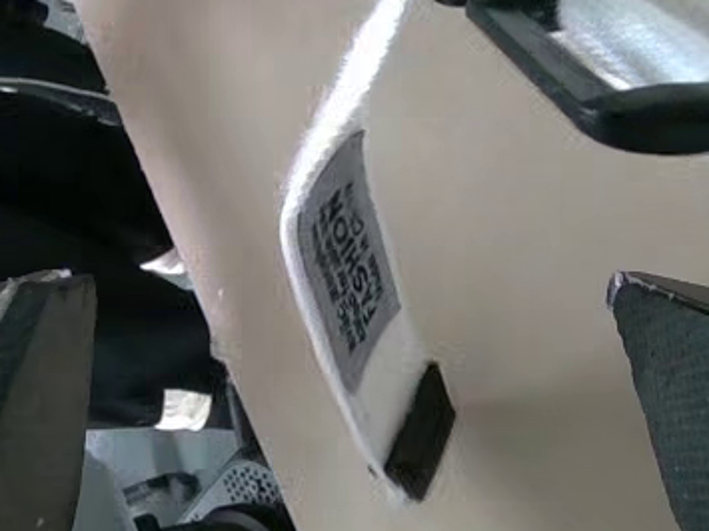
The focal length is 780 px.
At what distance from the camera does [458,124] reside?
0.140 metres

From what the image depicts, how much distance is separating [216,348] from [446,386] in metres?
0.072

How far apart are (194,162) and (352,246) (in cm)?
10.0

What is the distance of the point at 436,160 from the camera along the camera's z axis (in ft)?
0.471

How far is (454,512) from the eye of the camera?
0.446ft

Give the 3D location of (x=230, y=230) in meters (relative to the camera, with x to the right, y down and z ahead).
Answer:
(-0.031, -0.009, 0.192)

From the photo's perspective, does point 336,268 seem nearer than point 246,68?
Yes

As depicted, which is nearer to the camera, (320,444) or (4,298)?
(4,298)

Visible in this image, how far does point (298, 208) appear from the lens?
0.344ft

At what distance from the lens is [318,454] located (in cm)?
16.0

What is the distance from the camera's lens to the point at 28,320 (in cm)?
7.4

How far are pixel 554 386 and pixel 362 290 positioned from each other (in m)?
0.032

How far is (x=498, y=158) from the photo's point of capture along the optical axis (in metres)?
0.133

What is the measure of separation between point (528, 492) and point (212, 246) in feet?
0.340

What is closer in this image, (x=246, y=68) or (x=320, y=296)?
(x=320, y=296)

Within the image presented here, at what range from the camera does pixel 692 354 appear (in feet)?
0.284

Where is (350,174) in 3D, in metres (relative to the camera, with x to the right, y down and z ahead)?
(-0.001, -0.013, 0.111)
